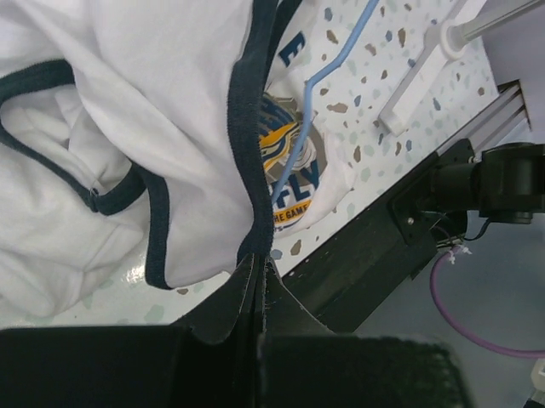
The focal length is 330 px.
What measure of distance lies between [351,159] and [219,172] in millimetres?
249

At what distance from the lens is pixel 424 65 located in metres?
0.438

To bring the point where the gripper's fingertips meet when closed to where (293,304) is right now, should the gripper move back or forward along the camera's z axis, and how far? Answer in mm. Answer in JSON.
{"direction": "back", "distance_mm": 60}

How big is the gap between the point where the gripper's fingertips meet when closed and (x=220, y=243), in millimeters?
47

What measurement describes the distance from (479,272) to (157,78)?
552mm

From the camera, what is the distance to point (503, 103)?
56.8 cm

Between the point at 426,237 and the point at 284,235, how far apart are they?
0.798 ft

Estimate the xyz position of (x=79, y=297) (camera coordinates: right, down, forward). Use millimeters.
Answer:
(-156, 72, 259)

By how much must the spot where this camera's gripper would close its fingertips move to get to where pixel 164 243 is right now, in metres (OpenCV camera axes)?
(-0.063, -0.001, 0.060)

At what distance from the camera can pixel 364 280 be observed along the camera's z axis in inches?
15.86

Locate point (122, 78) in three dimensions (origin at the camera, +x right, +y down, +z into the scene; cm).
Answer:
(-8.9, -7.3, 18.8)

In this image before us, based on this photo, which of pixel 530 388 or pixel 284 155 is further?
pixel 530 388

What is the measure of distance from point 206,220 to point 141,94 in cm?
8.1

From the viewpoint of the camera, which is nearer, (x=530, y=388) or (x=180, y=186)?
(x=180, y=186)

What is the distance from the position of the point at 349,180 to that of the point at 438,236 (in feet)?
0.691

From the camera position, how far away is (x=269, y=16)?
18.3 centimetres

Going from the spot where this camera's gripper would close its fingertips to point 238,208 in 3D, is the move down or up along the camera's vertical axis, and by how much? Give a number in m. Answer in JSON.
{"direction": "up", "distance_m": 0.023}

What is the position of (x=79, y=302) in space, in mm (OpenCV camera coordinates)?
(-157, 76, 261)

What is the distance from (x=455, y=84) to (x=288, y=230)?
38.7 centimetres

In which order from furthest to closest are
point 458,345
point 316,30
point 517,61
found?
point 517,61 > point 458,345 > point 316,30

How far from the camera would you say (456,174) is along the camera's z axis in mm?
423

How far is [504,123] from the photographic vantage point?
56.9cm

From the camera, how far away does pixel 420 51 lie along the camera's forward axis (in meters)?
0.463

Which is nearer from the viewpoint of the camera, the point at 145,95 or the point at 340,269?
the point at 145,95

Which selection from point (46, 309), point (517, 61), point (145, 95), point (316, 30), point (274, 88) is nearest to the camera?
point (145, 95)

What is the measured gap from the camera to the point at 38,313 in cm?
24.5

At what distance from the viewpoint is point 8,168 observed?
0.208 meters
